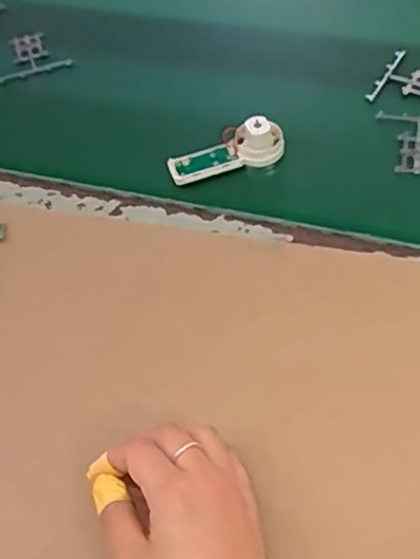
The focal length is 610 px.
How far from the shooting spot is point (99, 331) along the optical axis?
41.9cm

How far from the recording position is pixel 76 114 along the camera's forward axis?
614 mm

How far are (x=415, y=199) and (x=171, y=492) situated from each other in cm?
30.7

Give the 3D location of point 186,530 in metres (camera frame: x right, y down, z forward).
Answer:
(-0.011, 0.116, 0.277)

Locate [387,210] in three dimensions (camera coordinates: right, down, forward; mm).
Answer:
(139, -53, 478)

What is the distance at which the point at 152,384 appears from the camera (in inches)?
15.66

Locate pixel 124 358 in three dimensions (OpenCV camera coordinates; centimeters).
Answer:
(-5.7, 5.3, 40.9)

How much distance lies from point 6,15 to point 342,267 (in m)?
0.448

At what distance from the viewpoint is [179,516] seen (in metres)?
0.281

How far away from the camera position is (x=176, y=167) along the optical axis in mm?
492

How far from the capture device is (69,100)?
608mm

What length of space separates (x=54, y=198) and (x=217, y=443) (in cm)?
25.0

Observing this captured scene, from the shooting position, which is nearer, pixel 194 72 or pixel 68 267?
pixel 68 267

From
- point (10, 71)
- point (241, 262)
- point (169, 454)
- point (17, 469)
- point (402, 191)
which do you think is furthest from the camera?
point (10, 71)

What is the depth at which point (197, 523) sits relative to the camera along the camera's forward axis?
0.278 metres

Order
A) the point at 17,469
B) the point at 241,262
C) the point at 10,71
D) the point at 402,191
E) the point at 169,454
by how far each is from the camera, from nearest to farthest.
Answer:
the point at 169,454
the point at 17,469
the point at 241,262
the point at 402,191
the point at 10,71

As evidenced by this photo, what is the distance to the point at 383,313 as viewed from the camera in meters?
0.388

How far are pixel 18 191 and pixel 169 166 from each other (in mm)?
120

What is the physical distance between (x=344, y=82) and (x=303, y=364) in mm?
286

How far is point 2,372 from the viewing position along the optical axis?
414 mm

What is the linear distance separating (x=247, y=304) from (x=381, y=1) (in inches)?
19.79

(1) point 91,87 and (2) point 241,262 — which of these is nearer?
(2) point 241,262

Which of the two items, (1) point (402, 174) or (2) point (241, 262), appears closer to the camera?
(2) point (241, 262)
